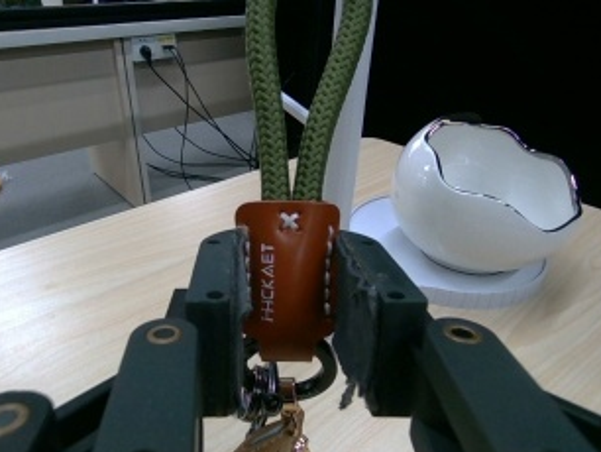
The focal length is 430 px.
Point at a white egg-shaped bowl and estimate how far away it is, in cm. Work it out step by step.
Location: (486, 201)
Edges: (402, 155), (559, 245)
Size in pixels = sqrt((559 - 402)^2 + (245 - 155)^2) = 181 px
Physical size: about 12.2 cm
Distance from the camera = focal length * physical size / size in pixels = 430 * 12.2 / 181 = 29.0 cm
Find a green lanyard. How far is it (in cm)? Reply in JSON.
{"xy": [260, 34], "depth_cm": 10.2}
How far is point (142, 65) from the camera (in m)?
1.492
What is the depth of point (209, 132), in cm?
209.4
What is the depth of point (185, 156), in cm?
215.9
